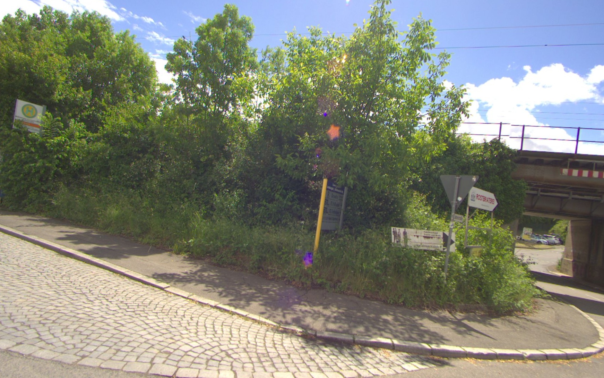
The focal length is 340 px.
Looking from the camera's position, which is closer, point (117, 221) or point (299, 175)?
point (299, 175)

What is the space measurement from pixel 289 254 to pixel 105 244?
4.24 m

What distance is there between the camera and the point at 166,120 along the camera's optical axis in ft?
37.8

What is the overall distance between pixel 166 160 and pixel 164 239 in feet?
16.0

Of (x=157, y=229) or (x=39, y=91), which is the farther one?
(x=39, y=91)

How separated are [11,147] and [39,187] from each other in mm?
1601

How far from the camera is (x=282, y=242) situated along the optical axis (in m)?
7.45

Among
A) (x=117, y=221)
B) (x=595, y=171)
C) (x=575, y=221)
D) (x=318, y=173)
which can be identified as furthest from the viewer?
(x=575, y=221)

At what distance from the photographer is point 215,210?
1031cm

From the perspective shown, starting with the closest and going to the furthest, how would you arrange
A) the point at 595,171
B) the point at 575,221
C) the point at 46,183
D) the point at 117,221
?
1. the point at 117,221
2. the point at 46,183
3. the point at 595,171
4. the point at 575,221

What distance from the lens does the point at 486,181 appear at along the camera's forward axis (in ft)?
46.5

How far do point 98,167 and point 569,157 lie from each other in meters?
18.3

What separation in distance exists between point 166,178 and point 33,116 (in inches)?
209

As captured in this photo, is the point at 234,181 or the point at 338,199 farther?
the point at 234,181

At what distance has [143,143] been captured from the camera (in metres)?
12.2

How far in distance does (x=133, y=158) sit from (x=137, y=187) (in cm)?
119

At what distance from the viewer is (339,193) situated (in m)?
8.49

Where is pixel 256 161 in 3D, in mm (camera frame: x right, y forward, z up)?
(-1194, 8984, 682)

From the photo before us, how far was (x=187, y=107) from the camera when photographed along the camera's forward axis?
10.9 m

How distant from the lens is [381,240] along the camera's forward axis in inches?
296

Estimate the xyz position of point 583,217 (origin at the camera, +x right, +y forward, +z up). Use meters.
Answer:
(20.81, 24.94, -2.07)

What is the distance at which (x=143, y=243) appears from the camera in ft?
27.7

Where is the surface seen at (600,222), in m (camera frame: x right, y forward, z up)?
(20.93, 23.63, -2.26)
